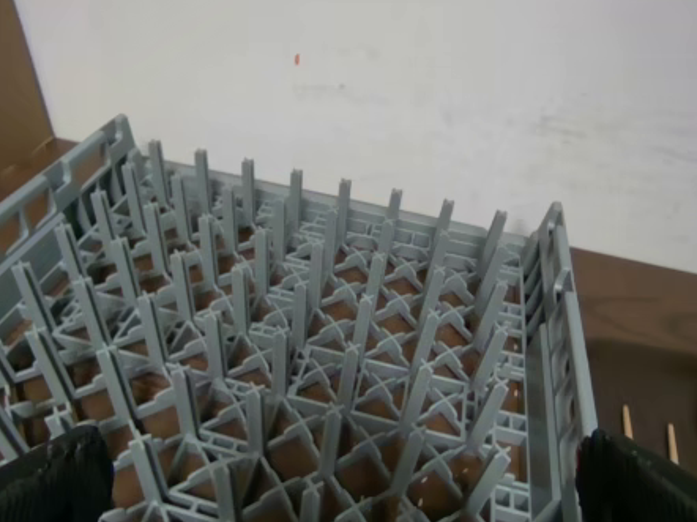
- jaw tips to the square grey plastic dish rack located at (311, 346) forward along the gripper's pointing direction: 31.1 cm.
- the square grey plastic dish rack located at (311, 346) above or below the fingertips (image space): Above.
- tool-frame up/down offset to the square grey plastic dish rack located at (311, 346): 18.3 cm down.
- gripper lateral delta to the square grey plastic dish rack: 2.4 cm left.
